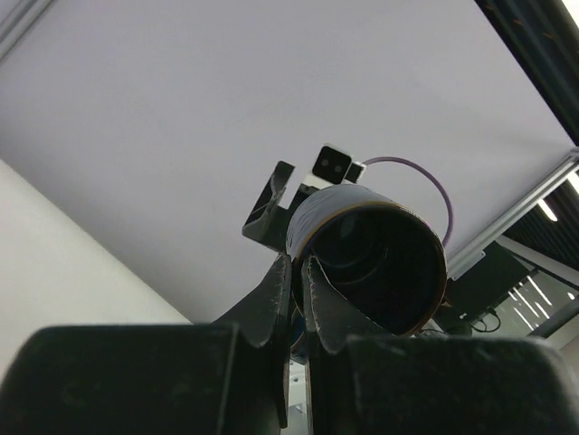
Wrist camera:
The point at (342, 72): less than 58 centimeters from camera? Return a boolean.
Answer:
false
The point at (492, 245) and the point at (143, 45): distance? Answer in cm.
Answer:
About 98.6 centimeters apart.
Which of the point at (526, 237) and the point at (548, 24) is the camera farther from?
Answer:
The point at (526, 237) is the more distant one.
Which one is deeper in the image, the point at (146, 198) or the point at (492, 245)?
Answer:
The point at (492, 245).
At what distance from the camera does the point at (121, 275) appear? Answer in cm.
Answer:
Maybe 73.6 centimeters.
